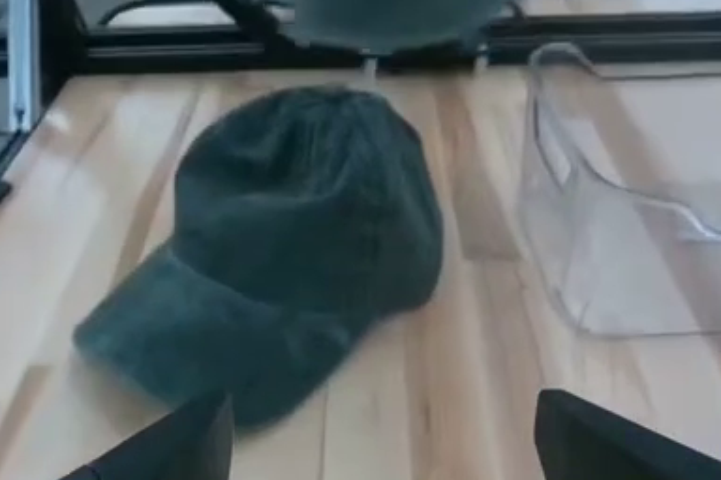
(1) Sideways adjustment for the hat at (x=297, y=255)? (in mm) Tell me briefly.
Solution: 27 mm to the left, more or less.
(2) How far is the brim at (x=184, y=338) from my fingertips? (in mm) Tell me briefly.
Solution: The fingertips are 225 mm from the brim at (x=184, y=338).
(3) Along the gripper's pointing direction, would the hat at (x=297, y=255) lie beyond a 500 mm advance? Reply YES or NO.
Solution: NO
